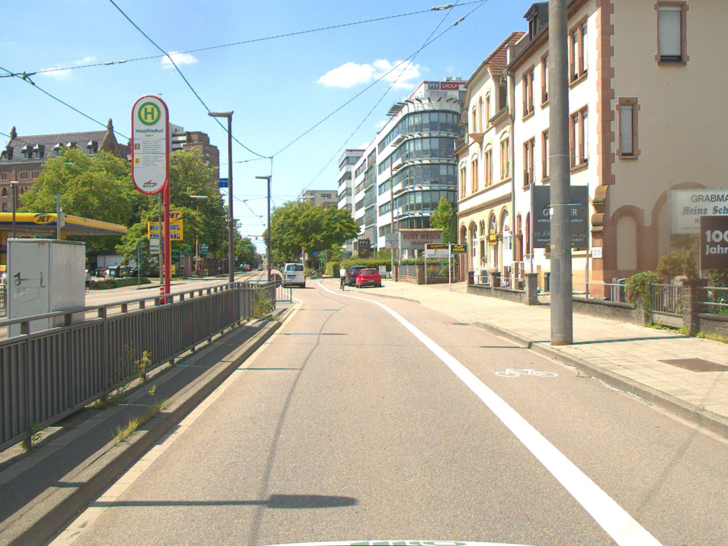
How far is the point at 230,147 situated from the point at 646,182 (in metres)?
17.2

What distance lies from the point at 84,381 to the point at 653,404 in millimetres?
6075

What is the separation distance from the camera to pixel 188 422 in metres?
7.14

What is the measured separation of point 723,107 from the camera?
89.7 feet

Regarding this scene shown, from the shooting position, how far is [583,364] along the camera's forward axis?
11.2 meters

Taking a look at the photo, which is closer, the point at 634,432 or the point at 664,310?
the point at 634,432

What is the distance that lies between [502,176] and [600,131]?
48.4 feet

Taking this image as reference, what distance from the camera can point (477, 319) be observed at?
21.2 meters

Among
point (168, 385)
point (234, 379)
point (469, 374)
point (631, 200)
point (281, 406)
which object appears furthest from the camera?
point (631, 200)

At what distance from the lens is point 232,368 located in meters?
10.5

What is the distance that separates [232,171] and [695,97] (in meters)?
19.1

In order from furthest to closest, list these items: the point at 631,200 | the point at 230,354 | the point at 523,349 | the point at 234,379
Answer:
1. the point at 631,200
2. the point at 523,349
3. the point at 230,354
4. the point at 234,379

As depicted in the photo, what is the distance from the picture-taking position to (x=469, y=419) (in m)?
7.36

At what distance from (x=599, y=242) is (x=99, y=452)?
78.2ft

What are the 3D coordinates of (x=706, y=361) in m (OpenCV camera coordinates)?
(4.98, 1.23, 10.64)

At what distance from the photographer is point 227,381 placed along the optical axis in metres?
9.70

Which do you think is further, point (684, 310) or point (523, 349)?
point (684, 310)

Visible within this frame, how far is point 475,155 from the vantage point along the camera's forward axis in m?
48.7

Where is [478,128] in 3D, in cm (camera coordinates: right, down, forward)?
(746, -893, 4758)

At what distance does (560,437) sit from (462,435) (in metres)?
0.87

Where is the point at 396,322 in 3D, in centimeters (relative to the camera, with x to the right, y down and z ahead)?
(87, 128, 1970)

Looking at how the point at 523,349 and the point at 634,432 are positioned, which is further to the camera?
the point at 523,349

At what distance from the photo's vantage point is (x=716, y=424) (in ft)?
23.5
